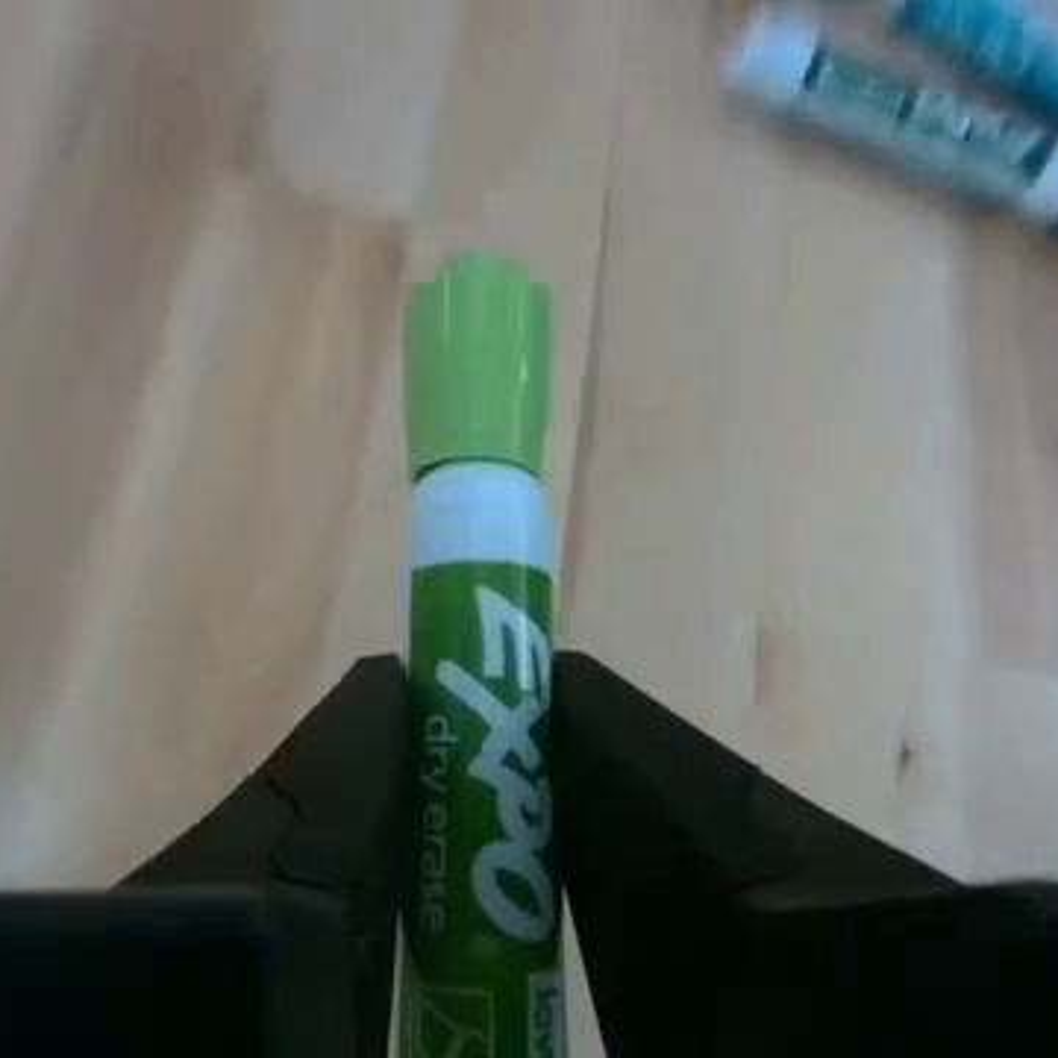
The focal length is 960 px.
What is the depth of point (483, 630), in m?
0.093
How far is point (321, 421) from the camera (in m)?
0.194
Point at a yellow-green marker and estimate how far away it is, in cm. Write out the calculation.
Location: (477, 771)
Endpoints: (409, 655), (553, 655)
Span in the image = 553 − 409 = 144 px
Actual span ≈ 1.4 cm
Depth = focal length × actual span ÷ span in the image = 960 × 1.4 ÷ 144 = 9.3 cm
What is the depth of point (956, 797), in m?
0.193
